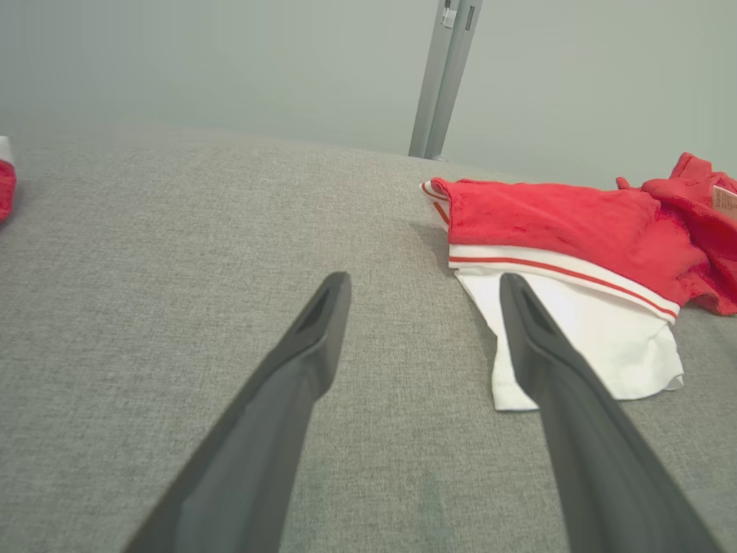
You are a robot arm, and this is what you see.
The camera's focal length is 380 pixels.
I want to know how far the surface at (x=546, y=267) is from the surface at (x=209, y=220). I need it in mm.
230
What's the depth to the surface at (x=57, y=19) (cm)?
57.5
